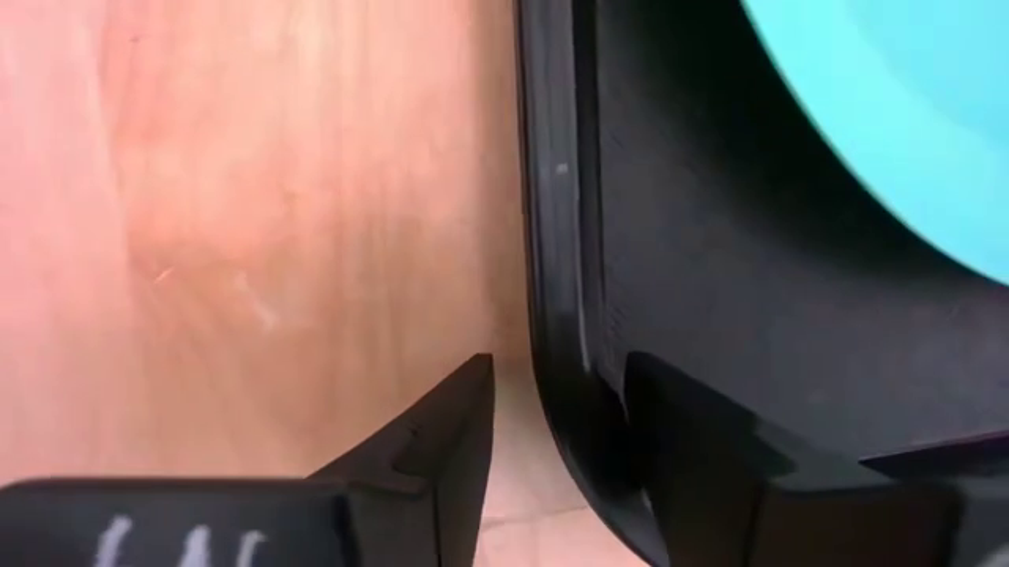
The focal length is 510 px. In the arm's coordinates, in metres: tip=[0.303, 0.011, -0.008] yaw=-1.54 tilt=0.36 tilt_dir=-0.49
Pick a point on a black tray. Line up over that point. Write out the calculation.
Black tray: pixel (555, 237)
Spot straight below the gripper: (556, 371)
Offset right in the picture ~ -0.004 m
Offset up in the picture ~ 0.028 m
Picture right, in the arm's axes = (cos(yaw), sin(yaw)) = (cos(-1.54), sin(-1.54)) = (0.031, -1.000)
Picture up, in the arm's axes = (-sin(yaw), cos(yaw)) = (1.000, 0.031)
Move = offset right * picture right + offset up * picture up = -0.004 * (0.031, -1.000) + 0.028 * (1.000, 0.031) = (0.028, 0.005) m
New position = tip + move = (0.303, 0.011) + (0.028, 0.005) = (0.331, 0.016) m
Distance to move = sqrt(0.028**2 + 0.005**2) = 0.028 m
Lined up before moving (within 0.02 m)? 0.028 >= 0.02, so no
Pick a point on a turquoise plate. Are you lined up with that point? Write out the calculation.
Turquoise plate: pixel (899, 95)
Spot straight below the gripper: (556, 371)
Offset right in the picture ~ 0.069 m
Offset up in the picture ~ 0.058 m
Picture right, in the arm's axes = (cos(yaw), sin(yaw)) = (cos(-1.54), sin(-1.54)) = (0.031, -1.000)
Picture up, in the arm's axes = (-sin(yaw), cos(yaw)) = (1.000, 0.031)
Move = offset right * picture right + offset up * picture up = 0.069 * (0.031, -1.000) + 0.058 * (1.000, 0.031) = (0.060, -0.067) m
New position = tip + move = (0.303, 0.011) + (0.060, -0.067) = (0.363, -0.056) m
Distance to move = sqrt(0.060**2 + (-0.067)**2) = 0.090 m
Lined up (within 0.02 m)? 0.090 >= 0.02, so no
